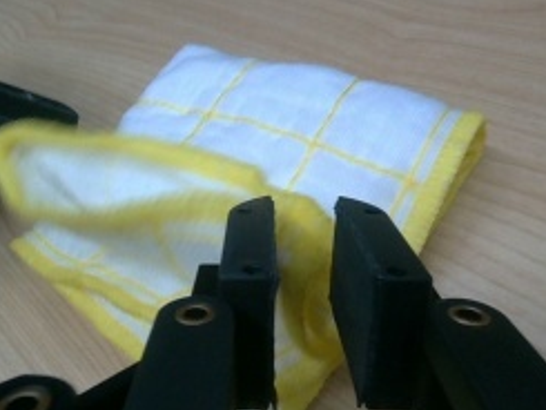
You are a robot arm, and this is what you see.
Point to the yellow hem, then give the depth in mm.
(301, 219), 116 millimeters
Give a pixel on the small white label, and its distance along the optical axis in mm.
Not found
